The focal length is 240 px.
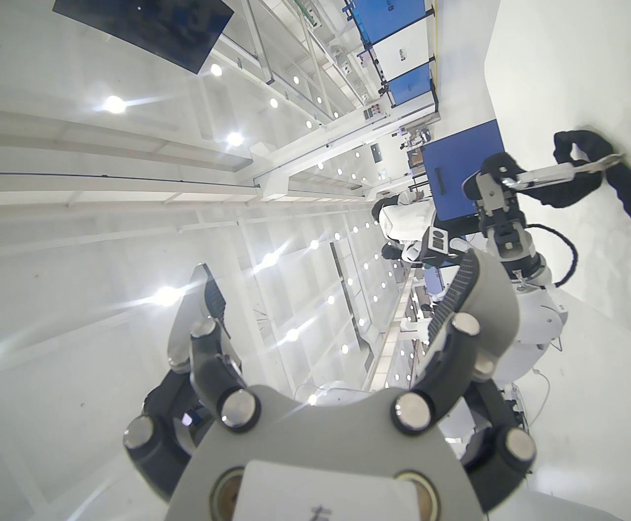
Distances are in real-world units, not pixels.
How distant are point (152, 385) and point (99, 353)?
0.739m

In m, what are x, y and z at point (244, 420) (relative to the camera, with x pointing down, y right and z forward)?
(0.051, -0.024, 0.067)

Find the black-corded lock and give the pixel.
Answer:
(554, 174)

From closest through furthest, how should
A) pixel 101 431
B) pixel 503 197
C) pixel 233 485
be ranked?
pixel 233 485
pixel 503 197
pixel 101 431

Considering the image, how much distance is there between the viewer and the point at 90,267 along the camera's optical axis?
254.8cm

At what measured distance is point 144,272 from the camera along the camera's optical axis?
9.841 ft

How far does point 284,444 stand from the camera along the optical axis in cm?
6.3

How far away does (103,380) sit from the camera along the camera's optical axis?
2.363 m

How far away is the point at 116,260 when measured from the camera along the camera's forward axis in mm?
2790

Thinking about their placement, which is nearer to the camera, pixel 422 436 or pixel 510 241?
pixel 422 436

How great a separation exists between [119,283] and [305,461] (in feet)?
12.205

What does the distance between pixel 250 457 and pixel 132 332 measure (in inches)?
146.81

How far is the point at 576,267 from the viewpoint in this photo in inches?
15.74

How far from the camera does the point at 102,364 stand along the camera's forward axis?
7.896ft

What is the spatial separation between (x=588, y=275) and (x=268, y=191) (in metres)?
4.902

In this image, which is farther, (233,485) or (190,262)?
(190,262)

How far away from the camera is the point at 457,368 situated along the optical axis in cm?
8.0

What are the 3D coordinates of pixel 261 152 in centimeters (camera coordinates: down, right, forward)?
(-202.8, -131.5, 488.6)
